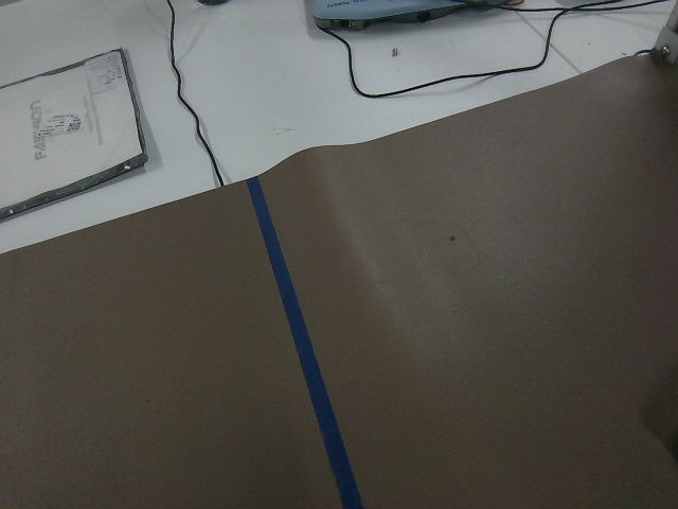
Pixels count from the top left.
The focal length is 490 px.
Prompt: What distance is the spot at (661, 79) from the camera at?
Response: 41.1 cm.

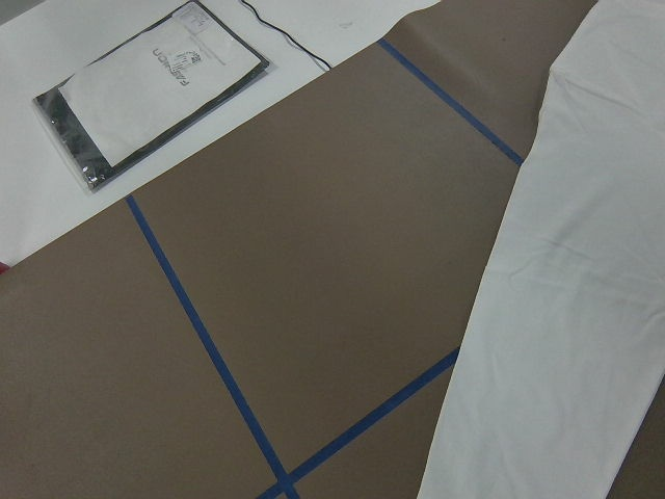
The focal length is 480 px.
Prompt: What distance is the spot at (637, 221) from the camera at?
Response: 50.0 cm.

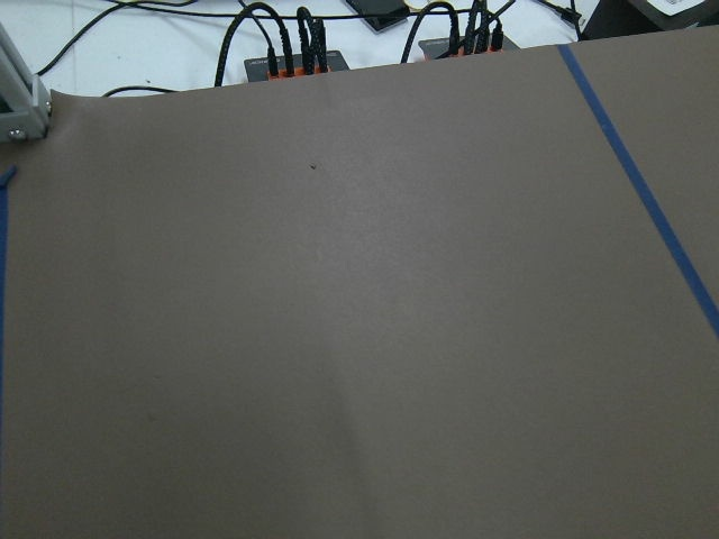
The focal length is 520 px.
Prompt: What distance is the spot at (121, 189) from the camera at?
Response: 31.5 cm.

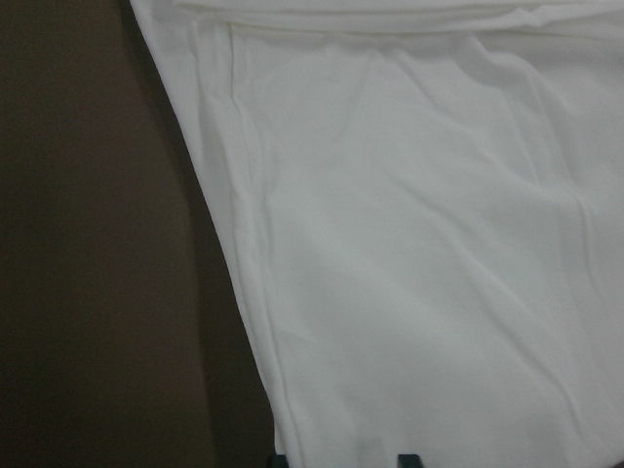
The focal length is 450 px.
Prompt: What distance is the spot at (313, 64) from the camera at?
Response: 22.7 cm.

